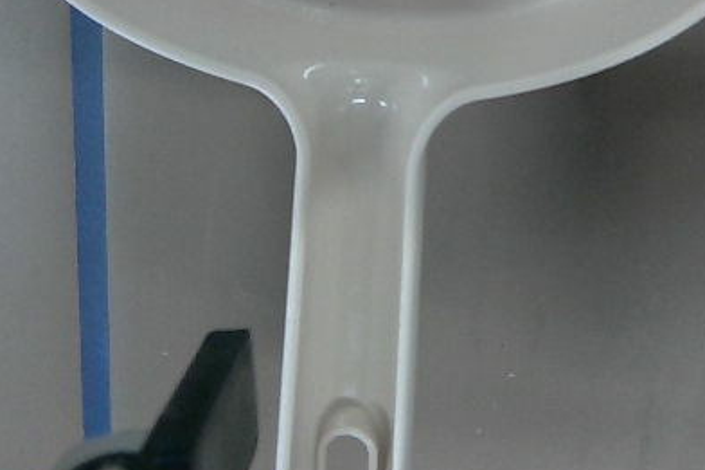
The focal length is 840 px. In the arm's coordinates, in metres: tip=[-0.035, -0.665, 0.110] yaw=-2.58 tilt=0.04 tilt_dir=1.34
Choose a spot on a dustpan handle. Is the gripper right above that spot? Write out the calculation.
Dustpan handle: pixel (349, 335)
Where the gripper would land: (497, 178)
Error right in the image ≈ -0.035 m
Error up in the image ≈ -0.017 m
Image right, in the arm's axes = (cos(yaw), sin(yaw)) = (cos(-2.58), sin(-2.58)) = (-0.846, -0.533)
Image up, in the arm's axes = (-sin(yaw), cos(yaw)) = (0.533, -0.846)
Move = error right · image right + error up · image up = -0.035 · (-0.846, -0.533) + (-0.017) · (0.533, -0.846) = (0.021, 0.033) m
Goal = tip + move = (-0.035, -0.665) + (0.021, 0.033) = (-0.014, -0.632) m
Distance to move = √(0.021² + 0.033²) = 0.039 m
Lined up (within 0.02 m)? 0.039 ≥ 0.02, so no
